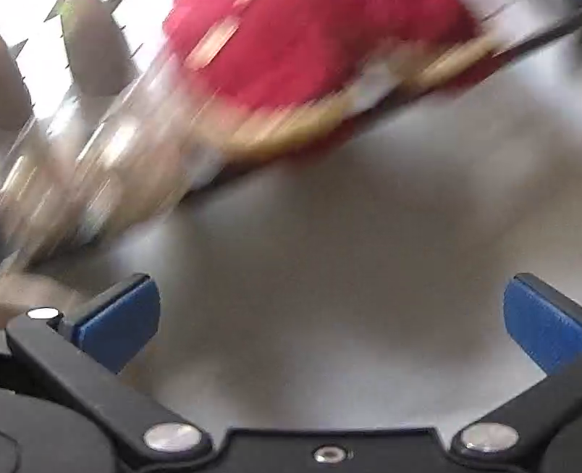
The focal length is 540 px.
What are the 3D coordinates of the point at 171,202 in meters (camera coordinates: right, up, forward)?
(-0.069, 0.019, 0.311)

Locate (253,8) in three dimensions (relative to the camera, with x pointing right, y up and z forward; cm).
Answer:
(-3.0, 17.2, 38.5)

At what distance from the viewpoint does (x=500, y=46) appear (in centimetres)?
31.7

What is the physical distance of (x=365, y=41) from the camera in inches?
12.47

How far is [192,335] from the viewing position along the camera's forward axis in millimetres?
356

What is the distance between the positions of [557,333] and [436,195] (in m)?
0.281

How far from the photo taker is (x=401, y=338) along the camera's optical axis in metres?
0.328

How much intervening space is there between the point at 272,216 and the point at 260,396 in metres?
0.130

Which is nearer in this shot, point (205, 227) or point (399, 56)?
point (399, 56)

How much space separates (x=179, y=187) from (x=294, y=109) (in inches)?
3.28

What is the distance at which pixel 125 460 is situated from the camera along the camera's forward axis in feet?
0.203

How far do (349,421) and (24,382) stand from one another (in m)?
0.253

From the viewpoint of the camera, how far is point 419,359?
0.319 metres

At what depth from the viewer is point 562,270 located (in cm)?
32.5

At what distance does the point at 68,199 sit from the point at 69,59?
10.7 centimetres

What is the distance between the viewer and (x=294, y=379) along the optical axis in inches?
12.96

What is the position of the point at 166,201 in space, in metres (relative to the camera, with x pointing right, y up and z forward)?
(-0.072, 0.019, 0.308)

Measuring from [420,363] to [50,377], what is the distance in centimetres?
27.5

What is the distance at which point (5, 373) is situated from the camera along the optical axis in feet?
0.275

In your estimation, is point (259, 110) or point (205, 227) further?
point (205, 227)
